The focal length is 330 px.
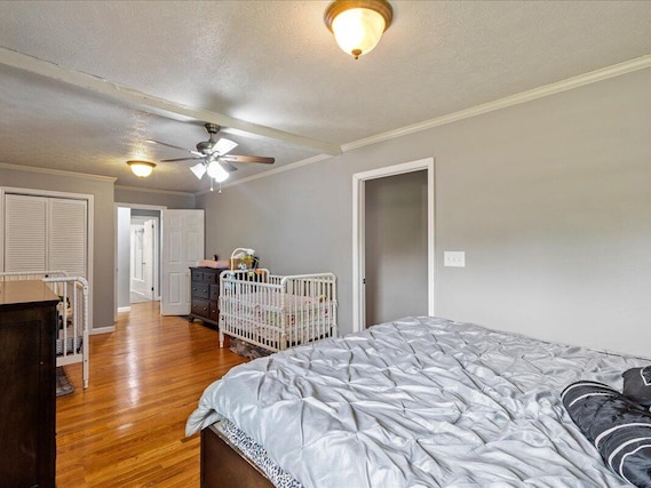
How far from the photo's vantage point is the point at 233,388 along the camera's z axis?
51.6 inches

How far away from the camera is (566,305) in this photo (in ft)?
7.31

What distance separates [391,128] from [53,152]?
11.9 ft

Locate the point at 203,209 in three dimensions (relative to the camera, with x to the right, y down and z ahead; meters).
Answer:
(-2.31, -0.64, 6.14)

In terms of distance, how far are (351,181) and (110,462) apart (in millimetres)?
2958

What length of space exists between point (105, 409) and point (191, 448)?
3.21ft

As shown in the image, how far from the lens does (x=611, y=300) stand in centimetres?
208

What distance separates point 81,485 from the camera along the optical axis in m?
1.71

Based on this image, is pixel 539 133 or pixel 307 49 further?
pixel 539 133

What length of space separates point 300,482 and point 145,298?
309 inches

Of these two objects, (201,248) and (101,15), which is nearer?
(101,15)

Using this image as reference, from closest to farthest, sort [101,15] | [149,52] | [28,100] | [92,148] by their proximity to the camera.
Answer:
[101,15] < [149,52] < [28,100] < [92,148]

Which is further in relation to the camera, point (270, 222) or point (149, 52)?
point (270, 222)

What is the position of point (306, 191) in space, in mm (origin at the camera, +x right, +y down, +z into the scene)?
(-244, -641, 4049)

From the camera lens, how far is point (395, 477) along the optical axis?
78 centimetres

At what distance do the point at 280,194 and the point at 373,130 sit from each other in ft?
5.69

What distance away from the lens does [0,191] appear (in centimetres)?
395

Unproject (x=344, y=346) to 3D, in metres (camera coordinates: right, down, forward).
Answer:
(0.10, 0.54, 1.73)

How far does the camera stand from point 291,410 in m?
1.08

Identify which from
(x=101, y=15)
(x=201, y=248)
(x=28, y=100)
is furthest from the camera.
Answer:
(x=201, y=248)

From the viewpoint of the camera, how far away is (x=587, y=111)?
216cm

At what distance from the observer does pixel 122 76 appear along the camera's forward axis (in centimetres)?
198

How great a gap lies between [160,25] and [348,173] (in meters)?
2.27
